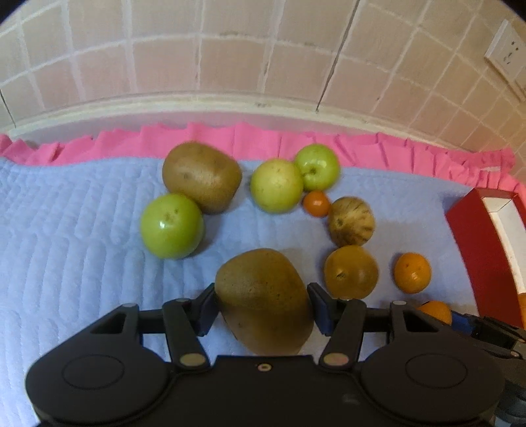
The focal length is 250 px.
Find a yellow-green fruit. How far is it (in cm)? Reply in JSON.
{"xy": [263, 301], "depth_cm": 11.1}
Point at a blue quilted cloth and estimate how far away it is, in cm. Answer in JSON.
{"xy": [74, 255], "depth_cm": 14.0}
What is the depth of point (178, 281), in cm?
17.1
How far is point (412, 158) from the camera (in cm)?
29.1
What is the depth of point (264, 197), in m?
0.197
